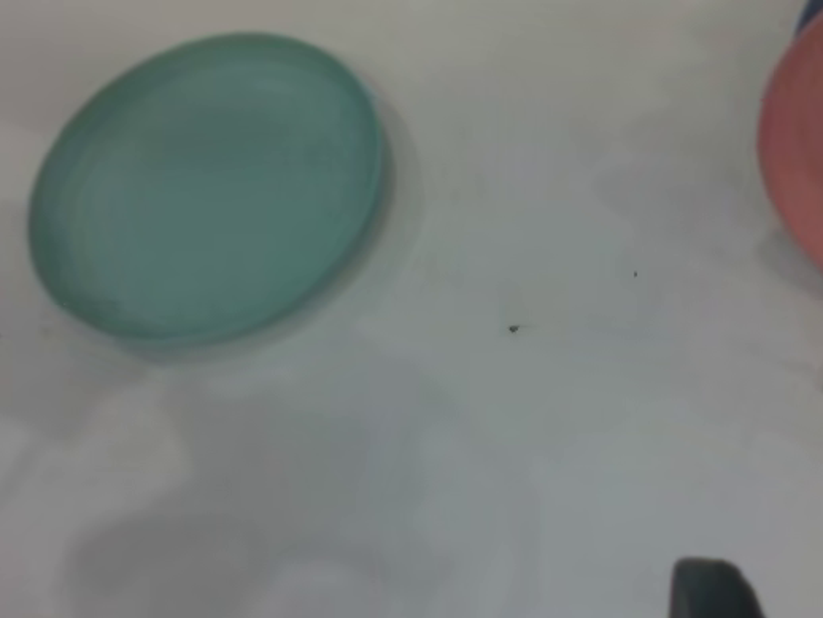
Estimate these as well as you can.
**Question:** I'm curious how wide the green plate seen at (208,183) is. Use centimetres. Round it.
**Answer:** 20 cm

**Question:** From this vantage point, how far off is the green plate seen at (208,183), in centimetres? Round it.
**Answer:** 55 cm

